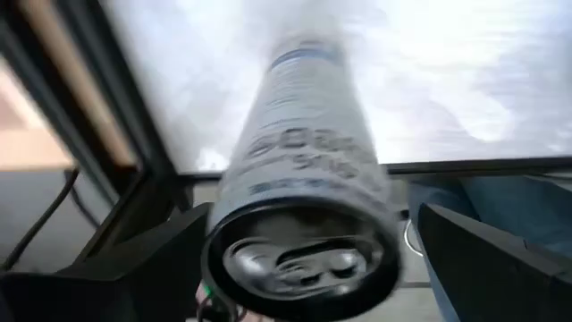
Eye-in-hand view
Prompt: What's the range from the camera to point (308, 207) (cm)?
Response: Depth: 7 centimeters.

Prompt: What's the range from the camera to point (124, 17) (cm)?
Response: Somewhere near 19 centimeters.

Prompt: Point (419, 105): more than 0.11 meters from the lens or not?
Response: yes

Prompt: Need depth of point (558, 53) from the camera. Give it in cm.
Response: Around 18 centimeters.

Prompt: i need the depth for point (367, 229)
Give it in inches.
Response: Close to 3 inches.

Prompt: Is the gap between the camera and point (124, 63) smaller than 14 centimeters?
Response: no

